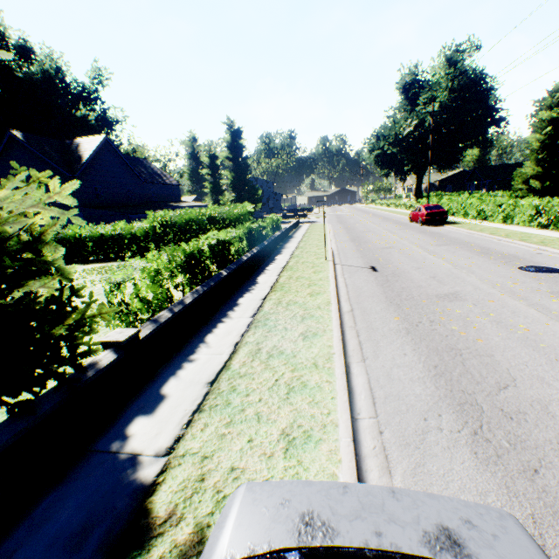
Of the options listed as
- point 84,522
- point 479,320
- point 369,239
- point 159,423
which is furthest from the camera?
point 369,239

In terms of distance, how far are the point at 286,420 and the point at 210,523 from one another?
1373 mm

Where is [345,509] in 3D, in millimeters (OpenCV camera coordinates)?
(352, 1229, 1492)

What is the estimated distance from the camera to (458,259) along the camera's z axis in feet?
37.3

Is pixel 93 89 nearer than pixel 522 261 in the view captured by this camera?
No

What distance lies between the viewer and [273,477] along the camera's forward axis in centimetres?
289

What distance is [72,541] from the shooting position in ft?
8.11

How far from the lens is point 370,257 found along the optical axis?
1327 centimetres

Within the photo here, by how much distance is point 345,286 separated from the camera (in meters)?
9.32

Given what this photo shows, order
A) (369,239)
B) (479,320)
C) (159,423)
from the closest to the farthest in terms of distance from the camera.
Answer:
(159,423)
(479,320)
(369,239)

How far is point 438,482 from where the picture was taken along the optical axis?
2.82 metres

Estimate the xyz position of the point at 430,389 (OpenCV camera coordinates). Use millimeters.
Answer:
(2226, 1632, 4129)

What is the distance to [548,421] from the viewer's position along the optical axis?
11.2ft

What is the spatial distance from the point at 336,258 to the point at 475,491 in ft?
37.2

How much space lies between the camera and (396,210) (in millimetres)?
44031

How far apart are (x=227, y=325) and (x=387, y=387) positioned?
3.84 m

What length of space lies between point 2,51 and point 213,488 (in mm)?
5383

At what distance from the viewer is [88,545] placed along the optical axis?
2.43 m

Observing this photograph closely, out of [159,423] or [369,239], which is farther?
[369,239]

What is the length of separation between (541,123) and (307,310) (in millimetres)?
40222

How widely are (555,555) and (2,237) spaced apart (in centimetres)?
627

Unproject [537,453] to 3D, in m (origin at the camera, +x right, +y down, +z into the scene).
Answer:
(2.79, 1.88, 3.02)

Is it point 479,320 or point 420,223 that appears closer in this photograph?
point 479,320
